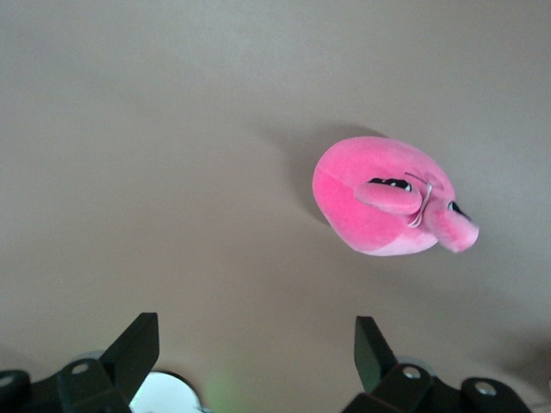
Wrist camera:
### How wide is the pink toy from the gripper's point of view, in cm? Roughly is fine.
approximately 16 centimetres

